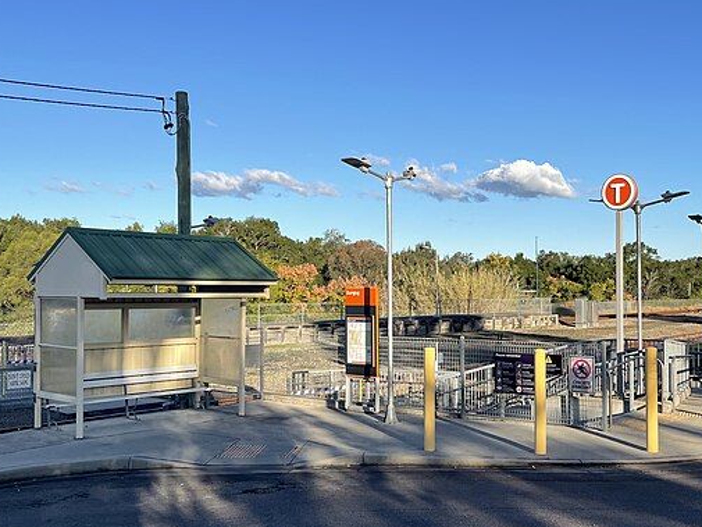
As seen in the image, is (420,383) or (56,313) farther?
(420,383)

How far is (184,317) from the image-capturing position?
1565 cm

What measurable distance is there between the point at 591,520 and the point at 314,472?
12.8 feet

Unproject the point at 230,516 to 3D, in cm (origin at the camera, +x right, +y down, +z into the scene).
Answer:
(-126, 263, 855)

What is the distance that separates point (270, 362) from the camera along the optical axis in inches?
1171

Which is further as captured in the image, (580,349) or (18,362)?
(18,362)

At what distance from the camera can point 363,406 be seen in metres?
16.2

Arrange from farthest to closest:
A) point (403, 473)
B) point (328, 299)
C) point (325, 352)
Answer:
point (328, 299) → point (325, 352) → point (403, 473)

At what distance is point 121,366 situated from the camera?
48.0ft

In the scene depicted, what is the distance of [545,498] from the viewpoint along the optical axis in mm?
9160

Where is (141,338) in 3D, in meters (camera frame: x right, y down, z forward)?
(-3.79, 1.36, 15.01)

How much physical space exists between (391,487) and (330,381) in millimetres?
10479

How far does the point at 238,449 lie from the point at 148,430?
2.29m

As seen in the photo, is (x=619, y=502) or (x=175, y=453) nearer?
(x=619, y=502)

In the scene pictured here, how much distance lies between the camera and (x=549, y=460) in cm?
1111

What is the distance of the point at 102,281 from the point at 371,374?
16.9ft

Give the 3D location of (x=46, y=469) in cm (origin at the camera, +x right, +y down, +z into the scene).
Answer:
(-393, 266, 1072)

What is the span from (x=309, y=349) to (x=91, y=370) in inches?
772

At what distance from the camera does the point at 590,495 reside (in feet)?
30.4

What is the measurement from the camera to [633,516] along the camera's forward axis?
8.29 m

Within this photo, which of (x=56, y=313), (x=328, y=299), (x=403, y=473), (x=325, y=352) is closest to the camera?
(x=403, y=473)

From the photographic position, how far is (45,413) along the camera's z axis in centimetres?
1472

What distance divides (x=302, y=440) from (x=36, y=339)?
4796 mm
